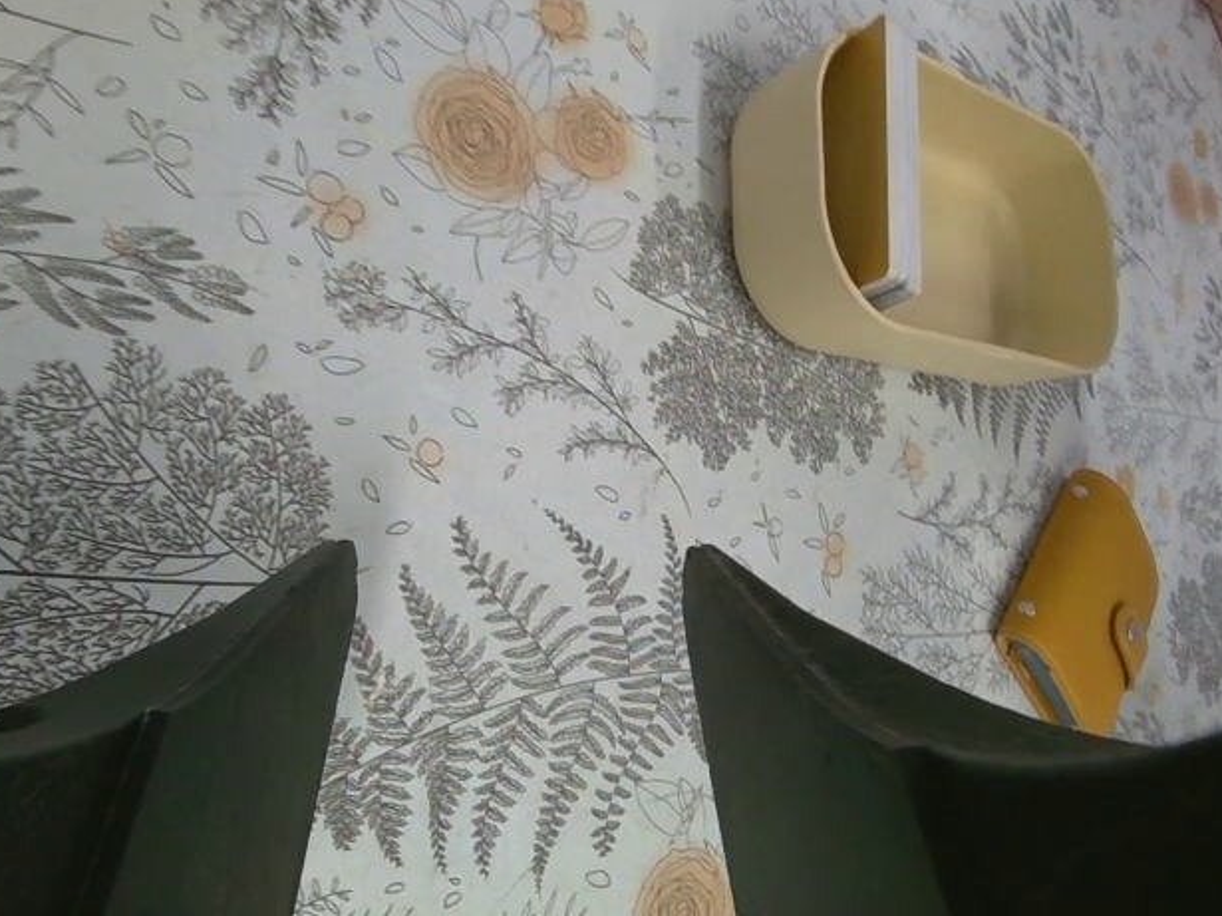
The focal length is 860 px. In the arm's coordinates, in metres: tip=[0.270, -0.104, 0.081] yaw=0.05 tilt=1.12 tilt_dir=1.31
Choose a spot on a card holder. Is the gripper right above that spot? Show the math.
Card holder: pixel (1081, 609)
Spot straight below the gripper: (360, 563)
Error right in the image ~ 0.315 m
Error up in the image ~ -0.015 m
Image right, in the arm's axes = (cos(yaw), sin(yaw)) = (cos(0.05), sin(0.05)) = (0.999, 0.050)
Image up, in the arm's axes = (-sin(yaw), cos(yaw)) = (-0.050, 0.999)
Move = error right * image right + error up * image up = 0.315 * (0.999, 0.050) + (-0.015) * (-0.050, 0.999) = (0.315, 0.001) m
New position = tip + move = (0.270, -0.104) + (0.315, 0.001) = (0.585, -0.103) m
Length of the move = sqrt(0.315**2 + 0.001**2) = 0.315 m
Lined up (within 0.02 m)? 0.315 >= 0.02, so no
